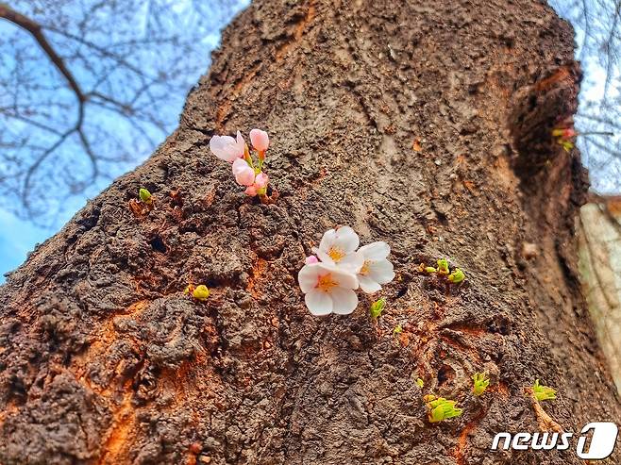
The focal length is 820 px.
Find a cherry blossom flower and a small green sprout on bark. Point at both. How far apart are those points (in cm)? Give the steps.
Cherry blossom flower: at (327, 290), depth ≈ 41.1 cm
Small green sprout on bark: at (444, 273), depth ≈ 45.2 cm
Offset across the image ≈ 6.5 cm
Depth offset = 45.2 - 41.1 = 4.1 cm
Straight-line distance = √(offset across the image² + depth offset²) = √(6.5² + 4.1²) = 7.7 cm
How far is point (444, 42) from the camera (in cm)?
59.5
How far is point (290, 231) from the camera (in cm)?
44.3
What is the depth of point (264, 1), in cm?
60.7
